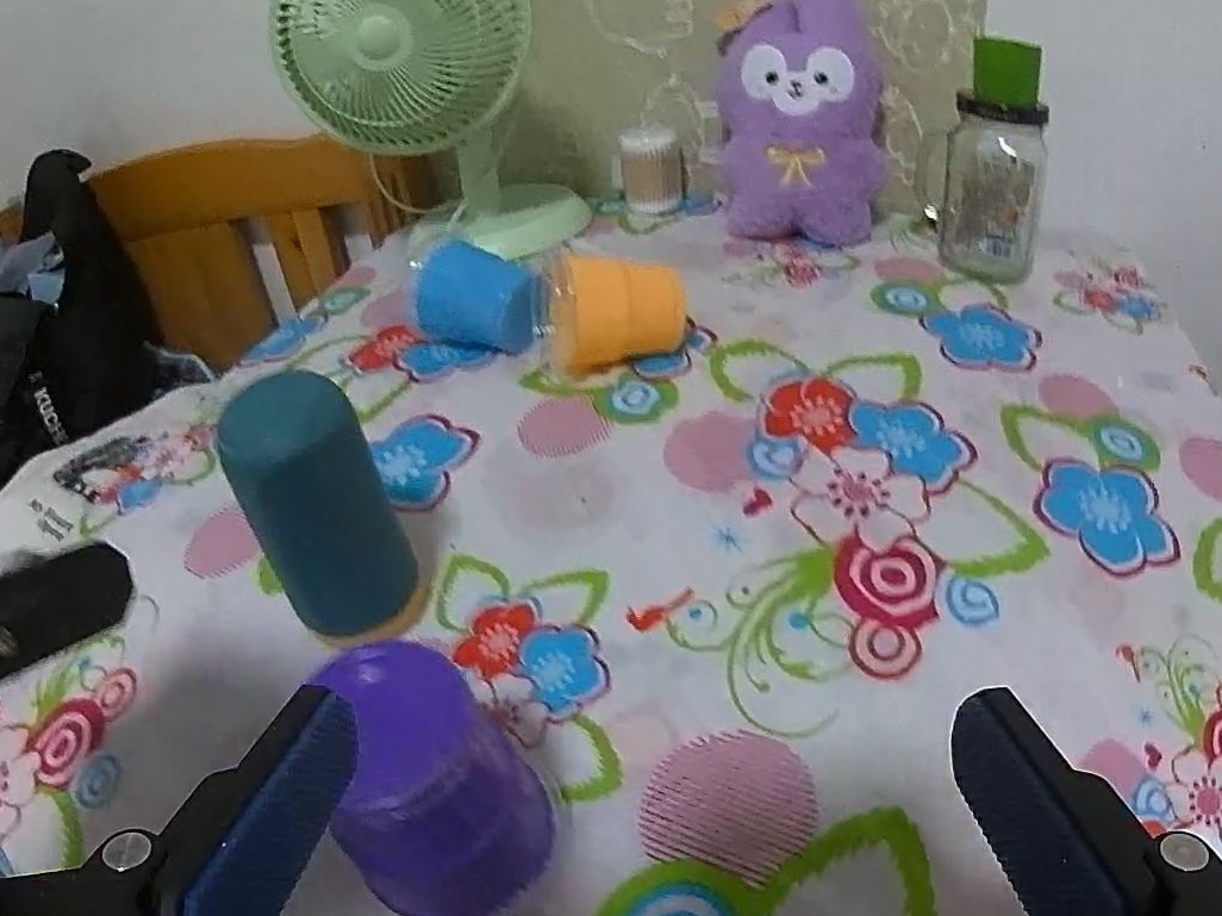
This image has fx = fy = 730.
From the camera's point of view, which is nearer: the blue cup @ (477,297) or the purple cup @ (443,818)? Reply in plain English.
Comparing the blue cup @ (477,297) with the purple cup @ (443,818), the nearer to the camera is the purple cup.
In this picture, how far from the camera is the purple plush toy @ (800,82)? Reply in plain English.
The camera is separated from the purple plush toy @ (800,82) by 0.510 metres.
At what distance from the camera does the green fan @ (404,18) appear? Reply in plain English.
Along the camera's viewing axis, the green fan @ (404,18) is 0.419 metres out.
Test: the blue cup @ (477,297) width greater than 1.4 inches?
yes
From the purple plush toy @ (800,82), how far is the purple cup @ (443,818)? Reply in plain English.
As the crow flies, the purple plush toy @ (800,82) to the purple cup @ (443,818) is 0.557 metres.
